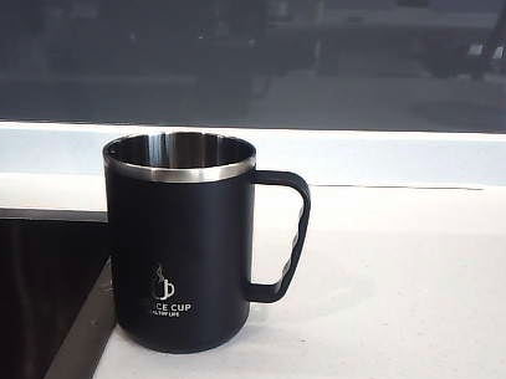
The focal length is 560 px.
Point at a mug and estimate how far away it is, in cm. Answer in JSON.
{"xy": [182, 185], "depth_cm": 27.7}
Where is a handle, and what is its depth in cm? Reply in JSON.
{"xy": [264, 293], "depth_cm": 33.7}
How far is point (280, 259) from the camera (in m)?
0.44
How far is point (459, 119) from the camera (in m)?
0.59
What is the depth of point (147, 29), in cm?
57.0
